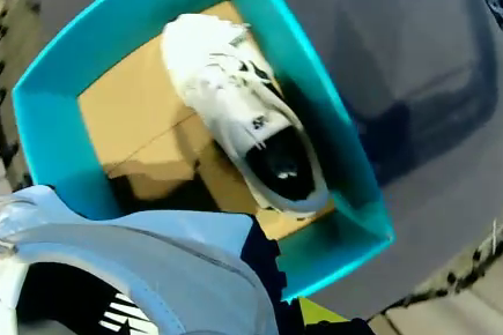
Could you tell me the width of the shoe @ (221, 76)?
a: 1.9 inches b: 6.9 inches c: 4.5 inches d: 2.9 inches
d
What is the depth value of the shoebox @ (110, 135)?
a: 2.7 inches b: 11.2 inches c: 5.5 inches
b
